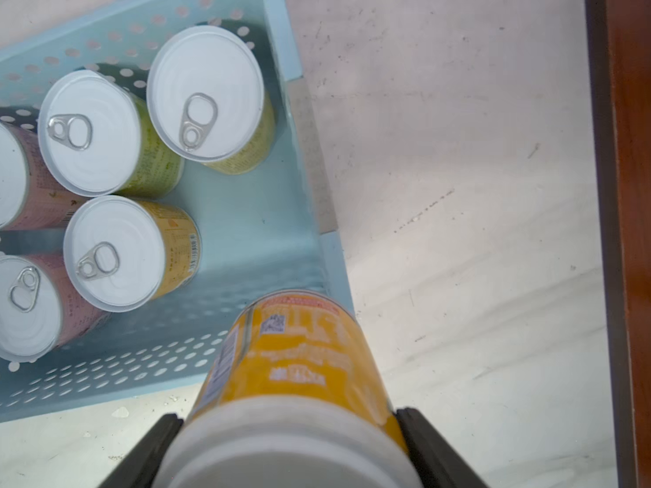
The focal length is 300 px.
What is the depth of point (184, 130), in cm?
19.1
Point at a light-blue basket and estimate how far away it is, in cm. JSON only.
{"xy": [263, 215], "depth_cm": 25.2}
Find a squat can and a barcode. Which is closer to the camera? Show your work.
Squat can: pixel (104, 151), depth ≈ 19.9 cm
Barcode: pixel (192, 237), depth ≈ 24.7 cm
Depths: 19.9 < 24.7
Answer: squat can
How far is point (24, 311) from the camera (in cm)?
21.8
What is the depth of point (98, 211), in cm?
20.4
